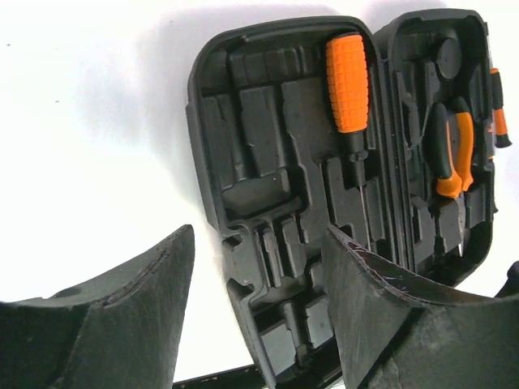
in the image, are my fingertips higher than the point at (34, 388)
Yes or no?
yes
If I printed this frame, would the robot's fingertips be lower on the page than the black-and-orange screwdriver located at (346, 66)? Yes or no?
yes
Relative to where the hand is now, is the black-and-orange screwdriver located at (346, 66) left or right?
right
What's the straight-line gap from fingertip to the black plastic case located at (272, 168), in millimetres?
60 millimetres
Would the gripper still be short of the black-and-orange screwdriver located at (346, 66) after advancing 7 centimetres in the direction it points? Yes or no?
yes
